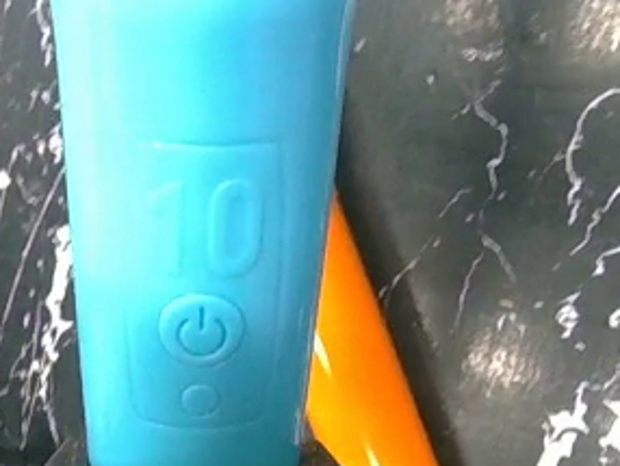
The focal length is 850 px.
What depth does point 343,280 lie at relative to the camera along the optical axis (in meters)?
0.259

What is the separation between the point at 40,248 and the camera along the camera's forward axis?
328mm

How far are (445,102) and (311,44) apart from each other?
7.47 inches

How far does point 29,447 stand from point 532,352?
20.6 cm

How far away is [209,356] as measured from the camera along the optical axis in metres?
0.100

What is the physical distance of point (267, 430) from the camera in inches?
4.31

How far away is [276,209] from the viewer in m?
0.095

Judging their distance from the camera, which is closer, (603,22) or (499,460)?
(603,22)

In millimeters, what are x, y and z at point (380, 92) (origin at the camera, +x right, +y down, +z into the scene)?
(21, -43, 278)

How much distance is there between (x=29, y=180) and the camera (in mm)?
324

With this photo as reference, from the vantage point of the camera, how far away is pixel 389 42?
0.275 meters

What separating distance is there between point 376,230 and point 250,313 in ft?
0.617

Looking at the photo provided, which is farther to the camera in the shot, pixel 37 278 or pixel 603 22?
pixel 37 278

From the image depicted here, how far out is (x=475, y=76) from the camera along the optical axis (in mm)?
269

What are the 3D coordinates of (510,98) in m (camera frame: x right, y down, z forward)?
(0.058, -0.039, 0.267)

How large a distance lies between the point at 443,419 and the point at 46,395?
16.2 centimetres

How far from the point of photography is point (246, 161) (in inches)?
3.55

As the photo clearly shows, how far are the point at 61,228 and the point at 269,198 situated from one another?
24.7 centimetres

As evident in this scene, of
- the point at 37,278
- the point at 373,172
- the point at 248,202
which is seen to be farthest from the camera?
the point at 37,278

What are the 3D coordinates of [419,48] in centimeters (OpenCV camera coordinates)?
(3.2, -5.5, 27.3)

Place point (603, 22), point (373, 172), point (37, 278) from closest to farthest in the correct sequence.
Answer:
point (603, 22)
point (373, 172)
point (37, 278)

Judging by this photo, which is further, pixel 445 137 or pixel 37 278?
pixel 37 278
